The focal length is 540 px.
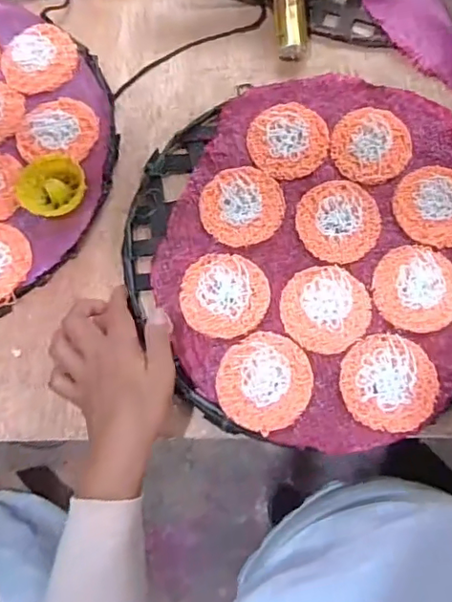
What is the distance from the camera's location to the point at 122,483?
40.6cm

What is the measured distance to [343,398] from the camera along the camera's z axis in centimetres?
46.3

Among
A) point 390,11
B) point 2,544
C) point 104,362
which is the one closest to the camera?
point 104,362

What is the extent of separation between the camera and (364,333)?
1.553 feet

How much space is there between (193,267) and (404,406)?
22.1 centimetres

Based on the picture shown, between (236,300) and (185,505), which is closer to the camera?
(236,300)

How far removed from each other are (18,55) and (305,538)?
54.3cm

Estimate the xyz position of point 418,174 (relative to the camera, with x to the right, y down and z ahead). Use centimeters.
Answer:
(18.8, -12.4, 50.2)

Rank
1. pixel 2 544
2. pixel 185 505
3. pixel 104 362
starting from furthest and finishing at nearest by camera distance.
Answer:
pixel 185 505 > pixel 2 544 > pixel 104 362

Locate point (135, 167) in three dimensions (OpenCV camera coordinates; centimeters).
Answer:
(-9.0, -13.6, 54.5)

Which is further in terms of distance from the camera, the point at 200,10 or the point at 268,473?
the point at 268,473

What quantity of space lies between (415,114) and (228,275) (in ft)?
0.825

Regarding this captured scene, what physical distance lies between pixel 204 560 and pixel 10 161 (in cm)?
103.4

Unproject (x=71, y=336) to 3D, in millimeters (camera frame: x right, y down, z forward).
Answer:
(-123, 26, 463)

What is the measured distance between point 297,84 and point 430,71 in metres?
0.145

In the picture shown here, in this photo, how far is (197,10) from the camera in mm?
594

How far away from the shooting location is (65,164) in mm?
525

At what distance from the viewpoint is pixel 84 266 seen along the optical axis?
0.531m

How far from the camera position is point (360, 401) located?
1.501ft

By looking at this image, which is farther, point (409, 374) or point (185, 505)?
point (185, 505)

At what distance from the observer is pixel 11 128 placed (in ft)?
1.827

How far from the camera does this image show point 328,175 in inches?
20.48

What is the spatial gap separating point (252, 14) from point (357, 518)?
1.697 feet
